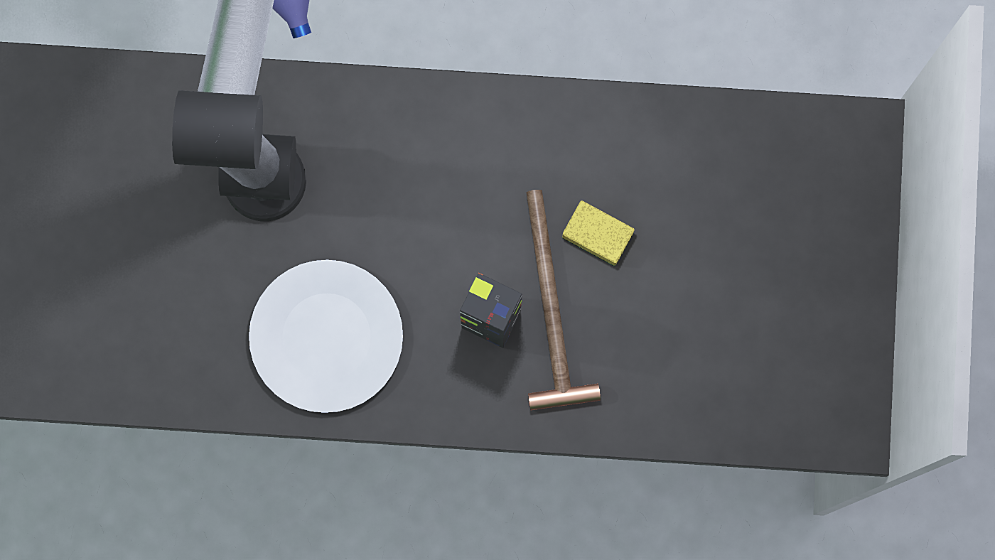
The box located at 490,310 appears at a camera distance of 3.77 m.
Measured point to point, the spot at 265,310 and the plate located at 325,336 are 0.10 m apart.
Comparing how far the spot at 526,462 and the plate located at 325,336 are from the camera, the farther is the spot at 526,462.
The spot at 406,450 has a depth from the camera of 4.90 m.
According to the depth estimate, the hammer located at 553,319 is 3.96 m from the camera.
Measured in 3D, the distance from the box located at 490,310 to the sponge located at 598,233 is 0.28 m.
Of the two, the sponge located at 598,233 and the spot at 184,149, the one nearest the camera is the spot at 184,149.
